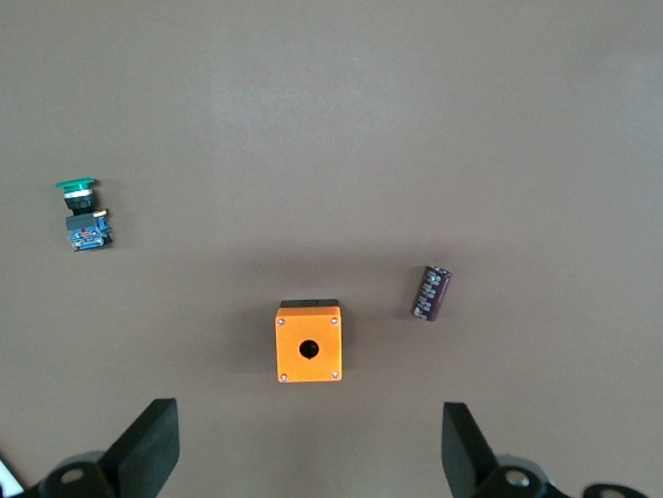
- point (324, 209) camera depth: 53.8 centimetres
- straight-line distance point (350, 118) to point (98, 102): 28.4 centimetres
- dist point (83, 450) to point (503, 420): 55.6 centimetres
